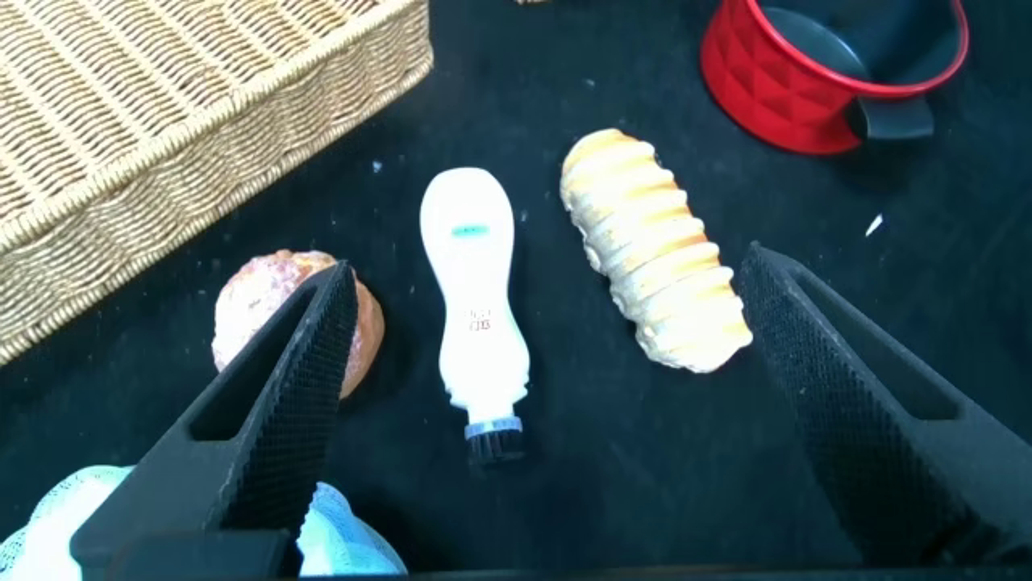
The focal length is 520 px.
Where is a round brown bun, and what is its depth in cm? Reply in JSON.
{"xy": [250, 300], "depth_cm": 21.8}
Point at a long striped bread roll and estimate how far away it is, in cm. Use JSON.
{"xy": [657, 247], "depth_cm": 26.9}
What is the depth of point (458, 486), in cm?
24.7
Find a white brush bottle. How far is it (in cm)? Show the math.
Pixel: (473, 299)
Endpoints: (460, 168), (493, 459)
Apparent span = √((493 - 460)² + (459 - 168)²) = 293 px
True span ≈ 14.8 cm
Distance from the camera = focal length × true span / apparent span = 520 × 14.8 / 293 = 26.3 cm
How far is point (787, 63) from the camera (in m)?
0.298
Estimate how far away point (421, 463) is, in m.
0.250
